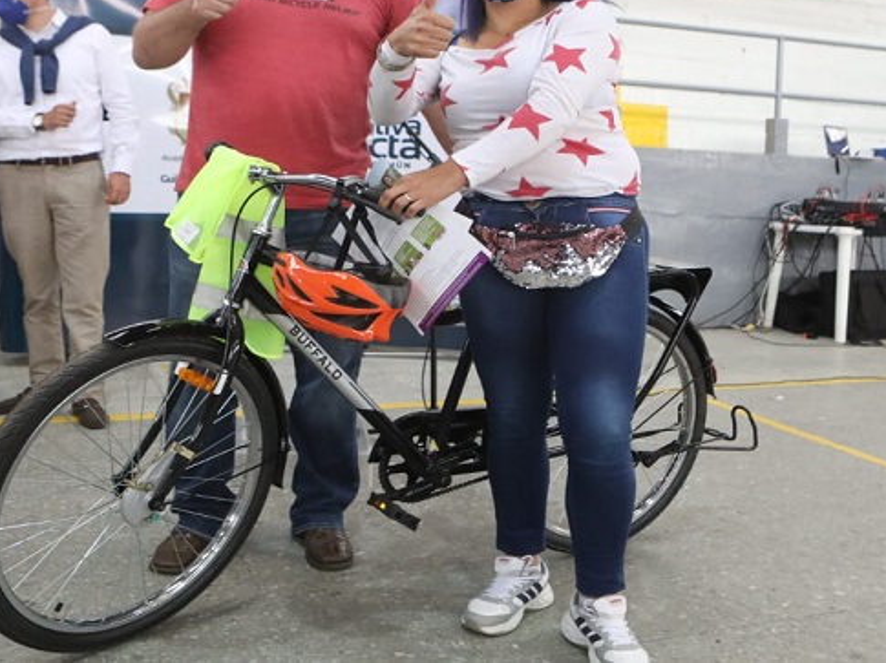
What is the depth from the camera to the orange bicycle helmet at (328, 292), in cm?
204.7
